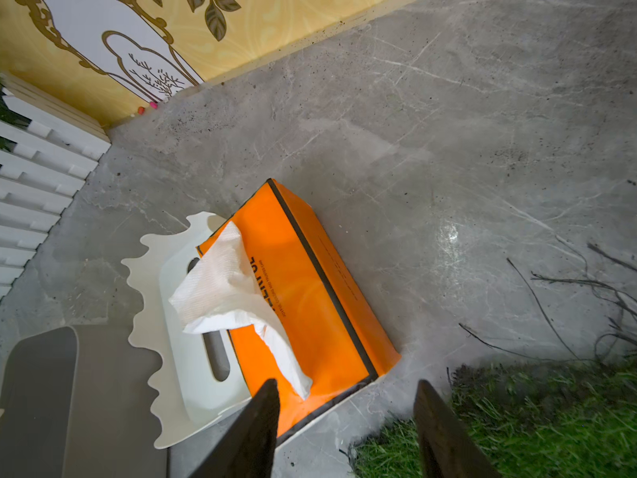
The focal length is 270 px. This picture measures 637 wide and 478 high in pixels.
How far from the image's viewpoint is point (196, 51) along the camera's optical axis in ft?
1.394

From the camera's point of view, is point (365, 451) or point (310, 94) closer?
point (365, 451)

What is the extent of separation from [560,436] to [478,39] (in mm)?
310

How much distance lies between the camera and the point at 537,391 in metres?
0.162

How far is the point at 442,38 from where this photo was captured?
0.887 ft

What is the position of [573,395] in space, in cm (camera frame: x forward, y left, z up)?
(14.9, -15.5, -8.9)

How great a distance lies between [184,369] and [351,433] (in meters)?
0.201

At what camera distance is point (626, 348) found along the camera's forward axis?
6.04 inches

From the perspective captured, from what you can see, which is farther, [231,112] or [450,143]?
[231,112]

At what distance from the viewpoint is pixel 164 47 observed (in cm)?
42.1

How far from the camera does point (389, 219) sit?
9.78 inches

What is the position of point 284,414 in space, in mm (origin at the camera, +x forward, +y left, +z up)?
(169, 20, -101)

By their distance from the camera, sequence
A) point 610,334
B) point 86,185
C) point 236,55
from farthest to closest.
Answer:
point 86,185, point 236,55, point 610,334

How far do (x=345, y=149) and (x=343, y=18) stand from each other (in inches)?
7.53

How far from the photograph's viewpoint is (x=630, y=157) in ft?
0.580

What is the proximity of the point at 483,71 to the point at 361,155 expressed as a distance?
0.134 meters

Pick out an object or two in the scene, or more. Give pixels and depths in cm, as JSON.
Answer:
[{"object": "green grass mat", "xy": [571, 414], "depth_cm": 14.0}, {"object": "white tissue", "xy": [224, 289], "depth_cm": 18.2}, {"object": "orange pack", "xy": [306, 289], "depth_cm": 18.5}, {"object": "white slotted lid", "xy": [166, 330], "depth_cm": 34.2}]

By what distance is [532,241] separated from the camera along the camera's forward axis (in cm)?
19.2
